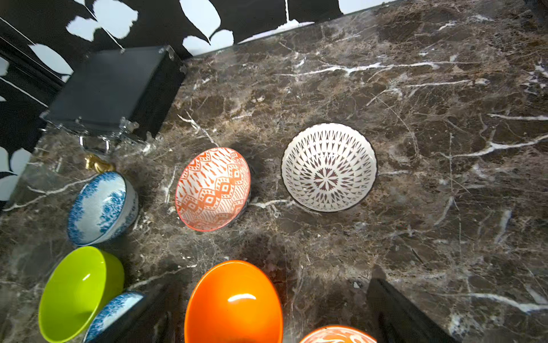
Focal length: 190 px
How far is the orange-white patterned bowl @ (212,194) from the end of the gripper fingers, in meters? 0.243
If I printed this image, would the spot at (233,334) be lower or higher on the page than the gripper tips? lower
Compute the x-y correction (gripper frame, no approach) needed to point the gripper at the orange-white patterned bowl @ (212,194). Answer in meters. left: 0.099, then down: 0.079
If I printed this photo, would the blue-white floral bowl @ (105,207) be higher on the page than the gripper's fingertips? yes
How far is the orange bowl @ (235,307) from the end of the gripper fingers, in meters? 0.191
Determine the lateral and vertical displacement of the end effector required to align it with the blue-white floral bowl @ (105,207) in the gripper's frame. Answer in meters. left: 0.314, then down: 0.123
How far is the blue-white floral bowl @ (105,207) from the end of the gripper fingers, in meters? 0.410
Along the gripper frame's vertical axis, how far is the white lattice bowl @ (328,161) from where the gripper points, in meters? down: 0.021
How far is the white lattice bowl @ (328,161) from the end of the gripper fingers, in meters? 0.219
